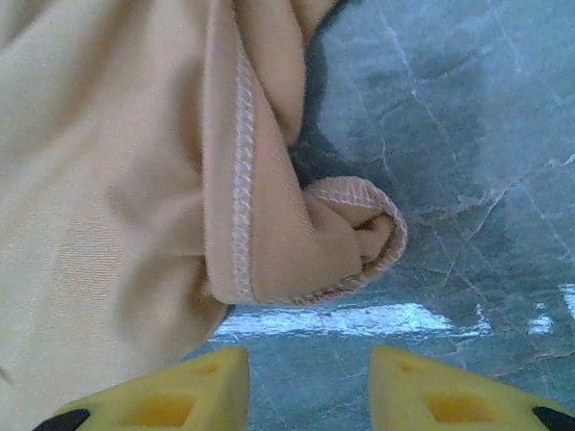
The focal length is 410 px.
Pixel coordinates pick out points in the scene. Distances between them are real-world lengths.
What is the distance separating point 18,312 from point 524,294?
0.152 metres

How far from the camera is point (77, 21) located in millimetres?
112

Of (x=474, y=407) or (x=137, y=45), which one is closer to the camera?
(x=474, y=407)

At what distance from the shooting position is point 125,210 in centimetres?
11.1

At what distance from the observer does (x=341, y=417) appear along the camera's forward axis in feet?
0.428

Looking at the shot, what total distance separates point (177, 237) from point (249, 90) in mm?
44

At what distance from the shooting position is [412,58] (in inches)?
3.83

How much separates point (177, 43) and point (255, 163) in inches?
1.66

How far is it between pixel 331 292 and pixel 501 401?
0.154ft

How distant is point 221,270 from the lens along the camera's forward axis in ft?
0.315

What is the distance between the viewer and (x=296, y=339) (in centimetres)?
12.8

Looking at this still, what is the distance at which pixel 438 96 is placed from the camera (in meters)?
0.098

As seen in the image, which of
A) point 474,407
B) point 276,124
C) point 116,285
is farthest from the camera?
point 116,285

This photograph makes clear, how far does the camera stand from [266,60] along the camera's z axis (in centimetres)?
9.8

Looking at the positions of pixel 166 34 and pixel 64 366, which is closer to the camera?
pixel 166 34

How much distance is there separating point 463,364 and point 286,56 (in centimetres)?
9.7

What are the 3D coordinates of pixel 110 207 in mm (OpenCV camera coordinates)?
(-48, -2, 112)

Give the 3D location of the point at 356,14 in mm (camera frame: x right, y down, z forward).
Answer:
(17, -50, 98)

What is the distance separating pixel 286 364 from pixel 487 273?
0.223ft

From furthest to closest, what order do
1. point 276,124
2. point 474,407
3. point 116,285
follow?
point 116,285, point 276,124, point 474,407

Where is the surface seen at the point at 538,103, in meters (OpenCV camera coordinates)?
(0.059, -0.026, 0.092)

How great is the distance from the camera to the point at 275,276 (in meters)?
0.094

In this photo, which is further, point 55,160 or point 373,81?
point 55,160
